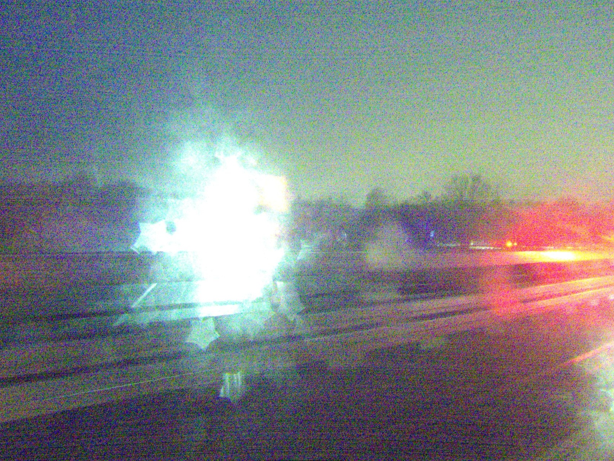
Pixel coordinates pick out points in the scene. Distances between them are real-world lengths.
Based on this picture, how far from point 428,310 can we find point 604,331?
4.47m

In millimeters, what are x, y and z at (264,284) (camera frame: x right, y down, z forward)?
(-337, 414, 3001)

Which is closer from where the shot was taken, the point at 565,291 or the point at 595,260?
the point at 565,291

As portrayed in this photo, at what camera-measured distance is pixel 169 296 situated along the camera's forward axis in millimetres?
2598

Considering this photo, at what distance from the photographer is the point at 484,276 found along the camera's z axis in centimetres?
473

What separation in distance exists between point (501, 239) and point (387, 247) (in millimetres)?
38039

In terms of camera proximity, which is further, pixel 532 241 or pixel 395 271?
pixel 532 241

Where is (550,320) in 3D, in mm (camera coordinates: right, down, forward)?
(4211, 1501, 6508)

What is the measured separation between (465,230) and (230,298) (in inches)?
1775

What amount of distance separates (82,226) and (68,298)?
48216mm

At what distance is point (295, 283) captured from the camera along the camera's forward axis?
316cm

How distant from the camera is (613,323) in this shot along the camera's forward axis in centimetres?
673

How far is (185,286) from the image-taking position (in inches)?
105

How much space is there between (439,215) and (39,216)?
46.4 meters

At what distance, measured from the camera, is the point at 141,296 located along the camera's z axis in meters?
2.50

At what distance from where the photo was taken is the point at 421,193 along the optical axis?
158 ft

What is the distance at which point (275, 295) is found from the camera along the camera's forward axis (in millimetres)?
3069

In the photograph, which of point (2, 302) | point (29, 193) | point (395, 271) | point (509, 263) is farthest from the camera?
point (29, 193)

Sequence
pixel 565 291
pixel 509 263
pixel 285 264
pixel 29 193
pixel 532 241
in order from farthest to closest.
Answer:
pixel 29 193
pixel 532 241
pixel 565 291
pixel 509 263
pixel 285 264

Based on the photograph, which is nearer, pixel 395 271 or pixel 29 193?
pixel 395 271

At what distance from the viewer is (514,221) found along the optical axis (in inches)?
1967

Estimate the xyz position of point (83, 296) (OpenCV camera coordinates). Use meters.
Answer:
(-1.38, 0.39, 2.33)

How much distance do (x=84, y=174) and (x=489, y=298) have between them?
4640 millimetres
